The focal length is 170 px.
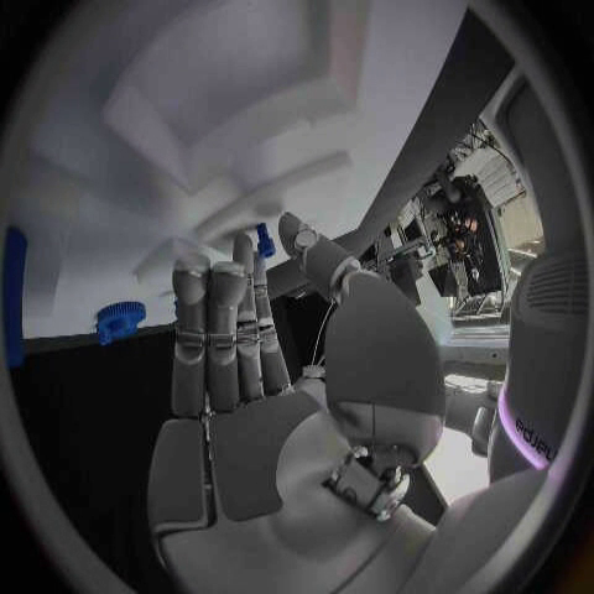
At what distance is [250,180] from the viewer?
8.2 centimetres

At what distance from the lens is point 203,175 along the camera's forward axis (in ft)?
0.216

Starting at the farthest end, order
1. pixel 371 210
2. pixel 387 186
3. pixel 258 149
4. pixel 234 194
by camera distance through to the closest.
pixel 371 210, pixel 387 186, pixel 234 194, pixel 258 149

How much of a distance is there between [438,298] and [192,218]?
415.7 centimetres

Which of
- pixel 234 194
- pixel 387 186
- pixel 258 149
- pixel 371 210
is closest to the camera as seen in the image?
pixel 258 149

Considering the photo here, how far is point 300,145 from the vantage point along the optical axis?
0.238 feet

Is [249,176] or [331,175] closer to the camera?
[249,176]

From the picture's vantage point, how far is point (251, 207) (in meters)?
0.103

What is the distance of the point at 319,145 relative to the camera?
76 millimetres

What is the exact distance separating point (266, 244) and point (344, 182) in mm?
74

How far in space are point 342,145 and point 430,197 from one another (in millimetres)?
2698

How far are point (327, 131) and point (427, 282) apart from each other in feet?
12.903

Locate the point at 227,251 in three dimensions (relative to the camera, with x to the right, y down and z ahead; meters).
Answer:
(-0.059, -0.032, 0.143)

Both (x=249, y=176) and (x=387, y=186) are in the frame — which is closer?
(x=249, y=176)

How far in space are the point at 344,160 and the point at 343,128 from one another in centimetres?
2.6

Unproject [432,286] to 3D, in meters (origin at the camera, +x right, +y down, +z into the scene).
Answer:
(2.952, -0.161, 2.772)

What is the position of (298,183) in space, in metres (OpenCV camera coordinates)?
(0.004, -0.059, 0.100)

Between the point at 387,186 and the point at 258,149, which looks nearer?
the point at 258,149

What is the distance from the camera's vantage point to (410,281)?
114.5cm

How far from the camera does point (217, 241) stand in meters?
0.122

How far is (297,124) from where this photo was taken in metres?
0.061

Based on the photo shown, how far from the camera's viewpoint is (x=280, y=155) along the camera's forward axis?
74 mm

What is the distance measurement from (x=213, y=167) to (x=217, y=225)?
43 mm
